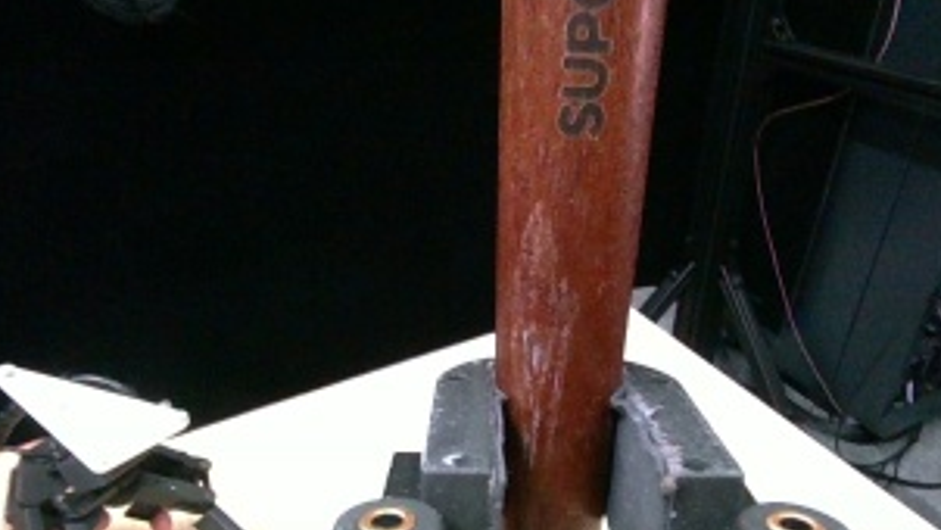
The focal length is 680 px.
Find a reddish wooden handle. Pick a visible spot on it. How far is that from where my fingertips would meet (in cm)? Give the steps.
Where the fingertips would meet: at (538, 404), depth ≈ 11.2 cm
Reddish wooden handle: at (581, 51), depth ≈ 7.1 cm
Ahead = object depth − fingertip depth = 7.1 − 11.2 = -4.1 cm
Right of the fingertips ≈ 0.1 cm
Down from the fingertips ≈ -4.0 cm
Total distance = √(ahead² + right² + down²) = √((-4.1)² + 0.1² + (-4.0)²) = 5.7 cm
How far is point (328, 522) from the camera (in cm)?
48.9
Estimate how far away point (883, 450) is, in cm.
150.5
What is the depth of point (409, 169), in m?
1.203
